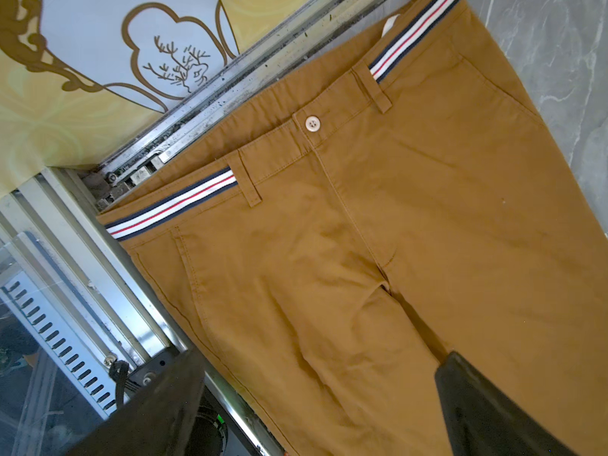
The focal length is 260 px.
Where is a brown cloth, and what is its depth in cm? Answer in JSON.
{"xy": [371, 228], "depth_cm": 28.6}
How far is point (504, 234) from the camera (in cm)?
28.6
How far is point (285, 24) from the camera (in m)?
0.31
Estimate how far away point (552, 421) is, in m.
0.30
